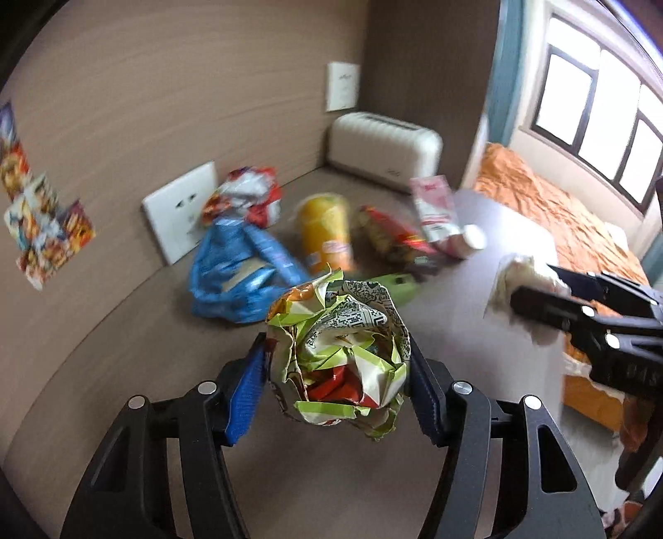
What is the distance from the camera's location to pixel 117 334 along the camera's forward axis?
0.595 ft

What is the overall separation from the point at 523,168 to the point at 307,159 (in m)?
1.681

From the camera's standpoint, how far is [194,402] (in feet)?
0.212

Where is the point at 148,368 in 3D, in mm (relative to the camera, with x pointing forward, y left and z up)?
(167, 156, -78)

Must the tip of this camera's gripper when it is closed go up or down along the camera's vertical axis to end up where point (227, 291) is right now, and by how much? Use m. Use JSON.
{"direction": "up", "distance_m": 0.025}

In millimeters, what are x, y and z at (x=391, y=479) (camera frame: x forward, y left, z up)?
(129, -41, -137)

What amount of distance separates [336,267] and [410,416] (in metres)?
0.133

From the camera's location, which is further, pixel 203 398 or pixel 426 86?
pixel 426 86

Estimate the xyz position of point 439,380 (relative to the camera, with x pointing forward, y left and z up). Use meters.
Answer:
(0.081, -0.039, -0.037)

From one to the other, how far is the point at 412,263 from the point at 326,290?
132mm

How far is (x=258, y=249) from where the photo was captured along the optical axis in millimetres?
177

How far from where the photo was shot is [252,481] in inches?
4.83

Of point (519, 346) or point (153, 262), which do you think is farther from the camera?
point (153, 262)

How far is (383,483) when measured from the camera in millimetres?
128

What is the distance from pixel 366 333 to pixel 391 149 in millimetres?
324

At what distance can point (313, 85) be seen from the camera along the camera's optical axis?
293mm

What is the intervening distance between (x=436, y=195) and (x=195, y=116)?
1.045 feet

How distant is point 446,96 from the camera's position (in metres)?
0.314

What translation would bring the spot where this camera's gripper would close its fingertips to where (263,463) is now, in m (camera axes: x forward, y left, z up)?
(0.003, 0.045, -0.090)

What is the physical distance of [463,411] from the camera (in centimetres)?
6.3

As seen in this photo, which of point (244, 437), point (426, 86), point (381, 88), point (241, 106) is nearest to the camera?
point (244, 437)

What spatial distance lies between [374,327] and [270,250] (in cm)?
10.8

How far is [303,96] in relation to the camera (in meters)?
0.293

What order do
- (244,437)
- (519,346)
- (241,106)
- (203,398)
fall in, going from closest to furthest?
1. (203,398)
2. (244,437)
3. (519,346)
4. (241,106)

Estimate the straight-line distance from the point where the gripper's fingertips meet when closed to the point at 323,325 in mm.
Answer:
39

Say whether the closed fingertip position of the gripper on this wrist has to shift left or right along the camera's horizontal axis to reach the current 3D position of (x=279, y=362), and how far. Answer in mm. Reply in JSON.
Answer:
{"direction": "left", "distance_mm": 19}

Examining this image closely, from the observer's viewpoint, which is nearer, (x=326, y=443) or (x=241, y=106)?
(x=326, y=443)
